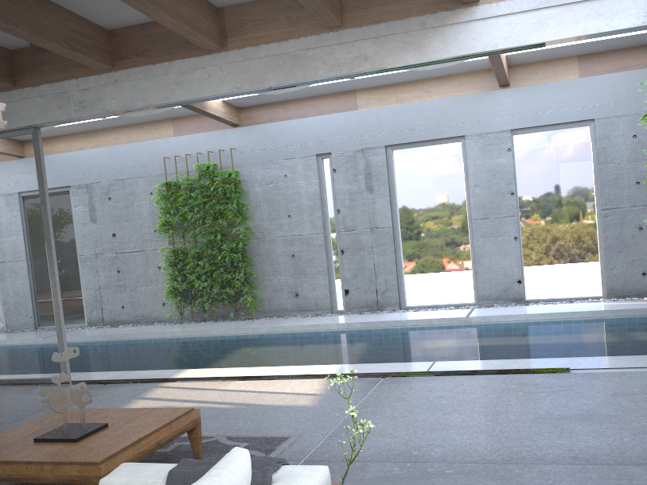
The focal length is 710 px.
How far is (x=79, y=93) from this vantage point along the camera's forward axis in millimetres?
7161

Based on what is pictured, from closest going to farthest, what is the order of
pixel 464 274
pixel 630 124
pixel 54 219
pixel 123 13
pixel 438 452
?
pixel 438 452 → pixel 123 13 → pixel 630 124 → pixel 464 274 → pixel 54 219

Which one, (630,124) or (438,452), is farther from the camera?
(630,124)

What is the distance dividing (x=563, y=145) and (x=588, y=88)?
818 mm

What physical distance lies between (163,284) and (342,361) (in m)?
5.22

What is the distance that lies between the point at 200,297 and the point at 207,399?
5.34 metres

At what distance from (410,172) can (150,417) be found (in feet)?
22.7

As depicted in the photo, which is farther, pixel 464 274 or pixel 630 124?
pixel 464 274

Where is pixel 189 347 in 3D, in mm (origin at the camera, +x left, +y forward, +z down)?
(1803, 9516, 1424)

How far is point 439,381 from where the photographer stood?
601 cm

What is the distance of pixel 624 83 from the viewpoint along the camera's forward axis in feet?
31.0

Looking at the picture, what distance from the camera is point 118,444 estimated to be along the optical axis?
12.7 ft

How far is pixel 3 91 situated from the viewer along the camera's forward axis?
742 cm

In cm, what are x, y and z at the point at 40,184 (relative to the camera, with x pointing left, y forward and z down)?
(298, 754, -62)

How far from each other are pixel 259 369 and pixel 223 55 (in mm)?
3139

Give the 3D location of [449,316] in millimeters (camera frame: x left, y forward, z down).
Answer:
(-1713, 9554, 1003)

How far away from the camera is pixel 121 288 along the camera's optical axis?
1216cm

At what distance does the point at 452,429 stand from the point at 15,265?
209 inches

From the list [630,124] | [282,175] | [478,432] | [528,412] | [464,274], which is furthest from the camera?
[282,175]

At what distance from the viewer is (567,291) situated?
390 inches

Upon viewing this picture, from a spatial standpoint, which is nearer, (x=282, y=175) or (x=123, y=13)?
(x=123, y=13)

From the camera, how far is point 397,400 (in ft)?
18.1

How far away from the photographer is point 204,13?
6.33 m
